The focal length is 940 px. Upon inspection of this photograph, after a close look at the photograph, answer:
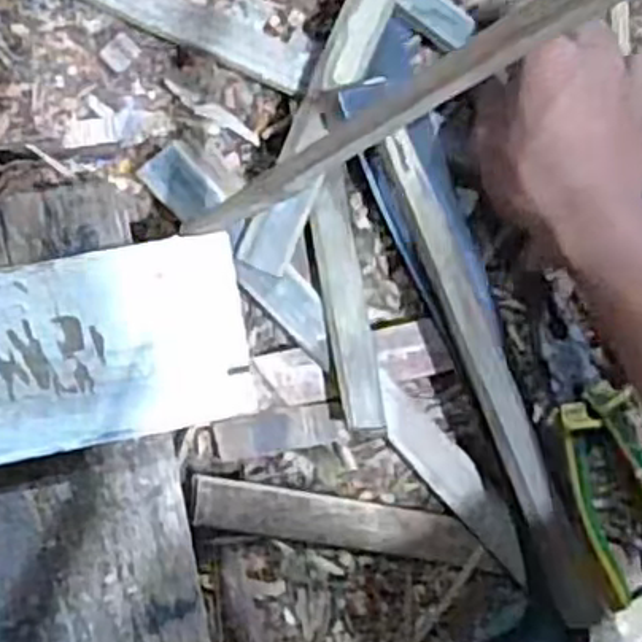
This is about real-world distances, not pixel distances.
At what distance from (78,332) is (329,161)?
0.540 feet

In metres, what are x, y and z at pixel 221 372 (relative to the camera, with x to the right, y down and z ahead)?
(-0.048, 0.023, 0.438)

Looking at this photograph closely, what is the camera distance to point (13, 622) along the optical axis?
0.429 m

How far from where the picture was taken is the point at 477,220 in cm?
53.2

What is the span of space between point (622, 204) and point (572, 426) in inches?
5.68

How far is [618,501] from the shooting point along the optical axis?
538 millimetres

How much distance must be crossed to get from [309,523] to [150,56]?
26.6 cm

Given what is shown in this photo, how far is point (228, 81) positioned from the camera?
1.690 feet

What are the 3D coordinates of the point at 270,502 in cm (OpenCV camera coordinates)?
(-2.7, 9.2, 49.0)

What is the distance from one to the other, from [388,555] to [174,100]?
0.270 meters

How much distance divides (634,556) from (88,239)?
34.1cm

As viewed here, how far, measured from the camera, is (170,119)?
502 mm

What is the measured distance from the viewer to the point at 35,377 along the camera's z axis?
419 millimetres

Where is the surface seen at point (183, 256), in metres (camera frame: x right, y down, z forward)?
(-0.066, -0.031, 0.437)

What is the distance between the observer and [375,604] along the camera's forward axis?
0.516m

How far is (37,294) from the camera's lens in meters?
0.419

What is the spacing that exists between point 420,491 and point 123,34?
11.63 inches

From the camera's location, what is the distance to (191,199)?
480 millimetres
